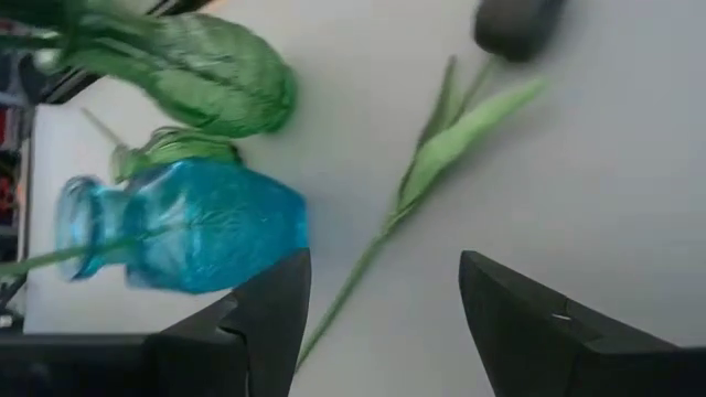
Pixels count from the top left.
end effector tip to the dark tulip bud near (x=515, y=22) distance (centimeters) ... 12.8
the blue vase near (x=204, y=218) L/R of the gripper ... left
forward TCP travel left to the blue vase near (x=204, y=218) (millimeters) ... 61
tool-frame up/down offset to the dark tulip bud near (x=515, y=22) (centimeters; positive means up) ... 7.4
